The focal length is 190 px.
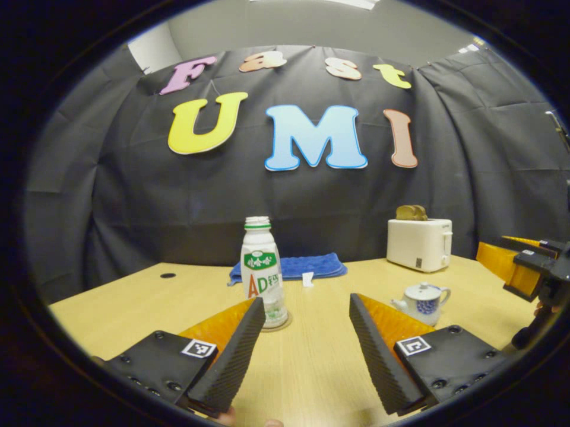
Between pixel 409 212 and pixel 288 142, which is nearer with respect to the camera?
pixel 409 212

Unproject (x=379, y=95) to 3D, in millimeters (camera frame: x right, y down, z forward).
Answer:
(409, -625, 626)

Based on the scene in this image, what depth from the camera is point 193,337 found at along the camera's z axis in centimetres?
7.6

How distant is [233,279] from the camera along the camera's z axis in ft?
1.620

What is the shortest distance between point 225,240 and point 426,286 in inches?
24.08

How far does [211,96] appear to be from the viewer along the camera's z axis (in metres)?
0.674

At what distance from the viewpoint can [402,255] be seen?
514mm

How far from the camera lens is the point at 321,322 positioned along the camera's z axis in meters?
0.270

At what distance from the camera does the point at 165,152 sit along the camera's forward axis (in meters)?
0.674

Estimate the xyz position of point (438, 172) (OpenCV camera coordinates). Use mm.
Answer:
(657, -213, 606)

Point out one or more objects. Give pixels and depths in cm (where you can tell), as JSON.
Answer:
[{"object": "folded blue cloth", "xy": [302, 267], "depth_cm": 55.2}, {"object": "pale wooden counter", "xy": [118, 296]}, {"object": "round brown coaster", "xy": [280, 324], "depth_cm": 27.4}]

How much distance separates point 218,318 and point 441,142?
1.028m

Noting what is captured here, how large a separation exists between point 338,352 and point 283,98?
0.892 m

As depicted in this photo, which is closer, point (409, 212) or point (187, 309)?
point (187, 309)

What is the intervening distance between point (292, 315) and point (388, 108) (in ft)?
3.026

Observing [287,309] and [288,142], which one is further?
[288,142]

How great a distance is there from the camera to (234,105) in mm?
655

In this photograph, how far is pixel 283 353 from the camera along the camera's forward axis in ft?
0.636
